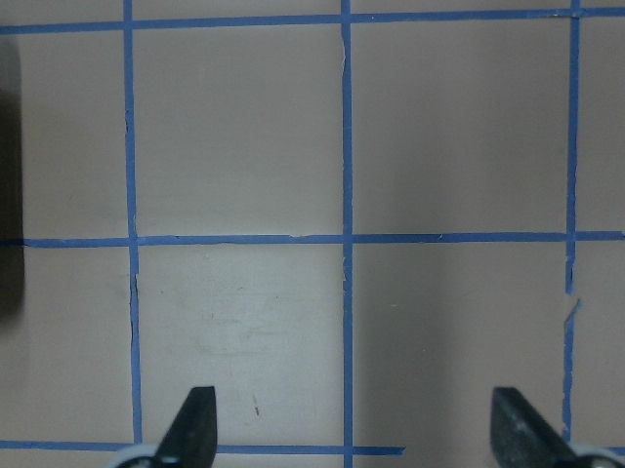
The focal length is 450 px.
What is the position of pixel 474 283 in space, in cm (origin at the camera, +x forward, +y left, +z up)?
(49.5, -17.4, -5.2)

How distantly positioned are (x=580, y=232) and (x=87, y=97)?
56.1 centimetres

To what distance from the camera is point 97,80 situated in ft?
1.647

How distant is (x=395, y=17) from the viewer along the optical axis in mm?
486

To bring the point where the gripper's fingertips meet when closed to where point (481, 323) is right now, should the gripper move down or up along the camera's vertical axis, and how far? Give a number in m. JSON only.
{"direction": "down", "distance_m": 0.039}

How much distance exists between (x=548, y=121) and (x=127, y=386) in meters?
0.551

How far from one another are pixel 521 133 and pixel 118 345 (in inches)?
19.88

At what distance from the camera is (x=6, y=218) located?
0.514m

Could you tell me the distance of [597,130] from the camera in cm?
48.3

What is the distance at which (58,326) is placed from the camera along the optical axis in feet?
1.697

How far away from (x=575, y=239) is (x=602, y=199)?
5.1 centimetres

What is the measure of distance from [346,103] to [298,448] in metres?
0.388

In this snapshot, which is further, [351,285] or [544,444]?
[351,285]

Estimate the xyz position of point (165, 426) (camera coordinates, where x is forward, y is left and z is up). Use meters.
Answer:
(0.517, 0.171, -0.218)

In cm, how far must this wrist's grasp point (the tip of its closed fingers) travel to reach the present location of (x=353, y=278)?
34.2

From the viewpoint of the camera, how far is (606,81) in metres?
0.480

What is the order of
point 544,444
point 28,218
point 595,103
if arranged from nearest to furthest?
point 544,444
point 595,103
point 28,218

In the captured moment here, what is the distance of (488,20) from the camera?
1.581ft

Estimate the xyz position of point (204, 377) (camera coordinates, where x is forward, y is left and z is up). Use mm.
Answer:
(513, 125, -161)

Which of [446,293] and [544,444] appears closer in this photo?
[544,444]

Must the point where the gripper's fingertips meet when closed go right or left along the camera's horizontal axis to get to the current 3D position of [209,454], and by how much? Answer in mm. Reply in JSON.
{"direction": "left", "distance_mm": 45}

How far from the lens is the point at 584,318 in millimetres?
492

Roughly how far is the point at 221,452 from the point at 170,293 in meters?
0.191

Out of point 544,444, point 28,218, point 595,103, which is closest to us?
point 544,444

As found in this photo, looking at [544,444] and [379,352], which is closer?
[544,444]

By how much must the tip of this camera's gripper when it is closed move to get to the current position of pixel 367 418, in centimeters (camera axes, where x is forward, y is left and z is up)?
(34.7, -4.6, -14.8)

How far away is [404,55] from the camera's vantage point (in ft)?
1.599
